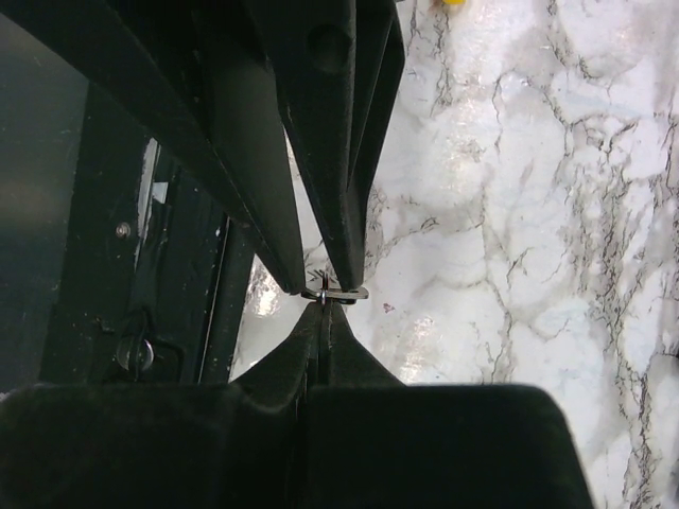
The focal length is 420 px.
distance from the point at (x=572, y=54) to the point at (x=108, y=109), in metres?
0.344m.
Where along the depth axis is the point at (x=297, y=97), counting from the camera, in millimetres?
83mm.
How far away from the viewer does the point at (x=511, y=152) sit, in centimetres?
29.8cm.
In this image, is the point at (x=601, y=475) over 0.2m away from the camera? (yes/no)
Yes.
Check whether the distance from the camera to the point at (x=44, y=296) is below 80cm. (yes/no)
Yes.
